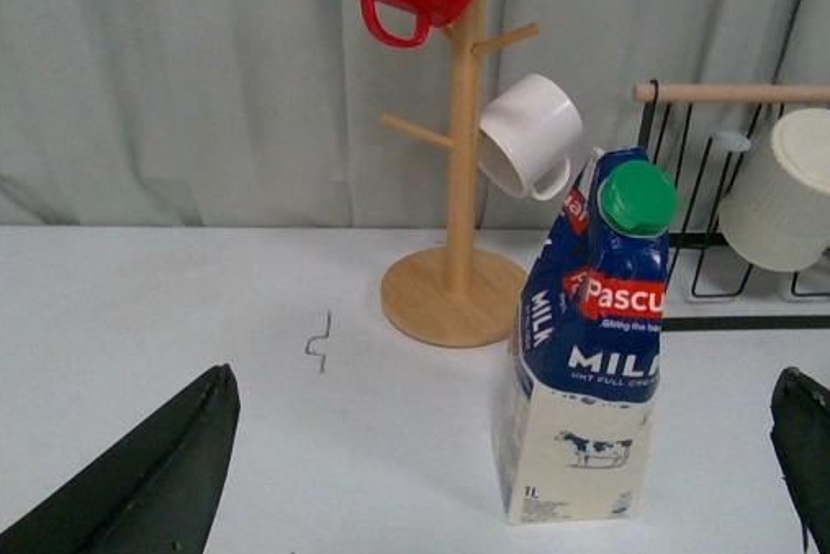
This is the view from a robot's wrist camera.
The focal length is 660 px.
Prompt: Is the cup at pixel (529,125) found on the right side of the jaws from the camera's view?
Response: Yes

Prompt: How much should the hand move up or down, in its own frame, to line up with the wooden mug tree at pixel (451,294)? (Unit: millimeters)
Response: 235 millimeters down

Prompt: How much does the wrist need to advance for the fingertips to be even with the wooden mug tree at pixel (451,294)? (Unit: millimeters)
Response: 354 millimeters

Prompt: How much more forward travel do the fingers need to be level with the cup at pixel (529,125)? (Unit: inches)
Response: 14.3 inches

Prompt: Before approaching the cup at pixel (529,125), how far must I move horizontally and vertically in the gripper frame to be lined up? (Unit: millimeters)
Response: 60 millimeters right; 96 millimeters down

